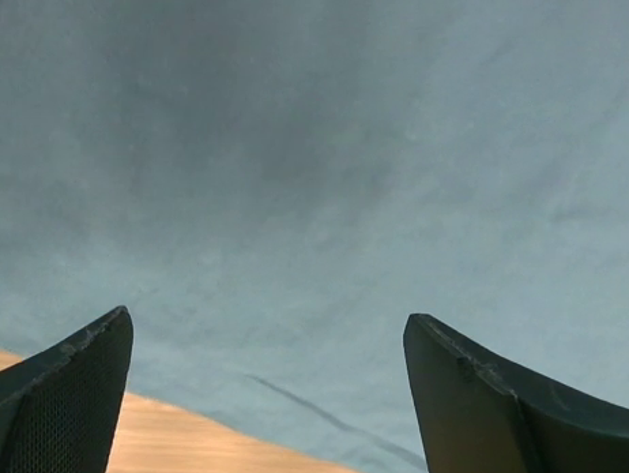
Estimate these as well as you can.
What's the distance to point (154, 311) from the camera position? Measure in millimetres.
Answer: 191 millimetres
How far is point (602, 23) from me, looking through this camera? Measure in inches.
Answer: 7 inches
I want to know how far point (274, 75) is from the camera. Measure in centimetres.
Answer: 16 centimetres
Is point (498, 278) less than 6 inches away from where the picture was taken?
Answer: no
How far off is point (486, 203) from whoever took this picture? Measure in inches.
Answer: 8 inches
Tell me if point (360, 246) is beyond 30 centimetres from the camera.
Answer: no
